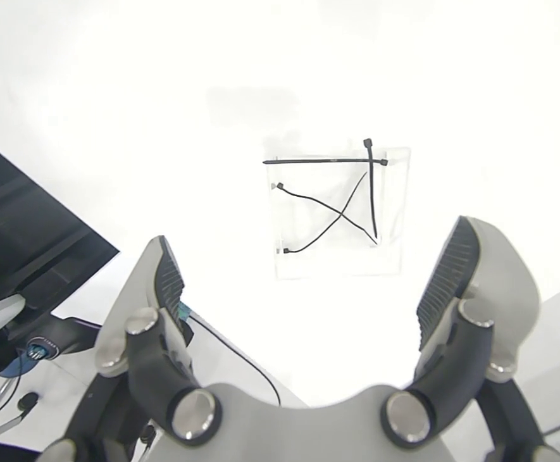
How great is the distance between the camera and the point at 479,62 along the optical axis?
0.177m

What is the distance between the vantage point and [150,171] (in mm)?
229

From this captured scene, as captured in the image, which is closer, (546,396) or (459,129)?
(459,129)

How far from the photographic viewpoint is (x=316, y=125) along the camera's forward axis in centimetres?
20.4

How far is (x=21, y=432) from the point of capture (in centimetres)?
139.8

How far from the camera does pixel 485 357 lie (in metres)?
0.067

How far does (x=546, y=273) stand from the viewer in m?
0.234

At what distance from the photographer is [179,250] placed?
255 millimetres

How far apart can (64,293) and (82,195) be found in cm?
52.3

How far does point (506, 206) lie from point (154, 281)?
258 millimetres

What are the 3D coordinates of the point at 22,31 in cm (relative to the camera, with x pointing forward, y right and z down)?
(19.9, -17.1, -13.4)

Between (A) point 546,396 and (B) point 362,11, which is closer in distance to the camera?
(B) point 362,11

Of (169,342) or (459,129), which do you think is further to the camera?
(459,129)

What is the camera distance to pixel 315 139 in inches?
8.18

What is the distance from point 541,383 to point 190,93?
5.320 feet

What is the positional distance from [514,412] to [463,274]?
35mm

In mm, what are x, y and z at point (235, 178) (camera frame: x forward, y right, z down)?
(225, -33, -43)

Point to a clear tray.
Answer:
(338, 264)
